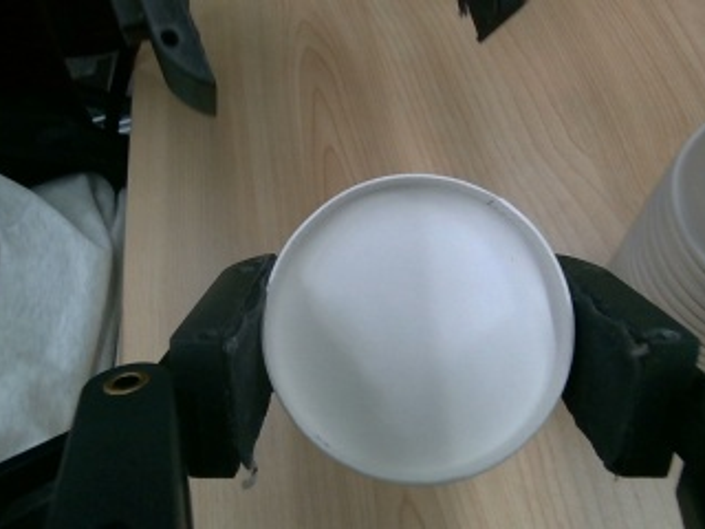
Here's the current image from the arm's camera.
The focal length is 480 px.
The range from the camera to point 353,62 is thirty-one centimetres.
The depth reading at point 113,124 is thirty-four centimetres.
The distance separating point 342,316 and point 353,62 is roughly twenty-seven centimetres.
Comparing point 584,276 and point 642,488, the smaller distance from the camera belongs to point 584,276.
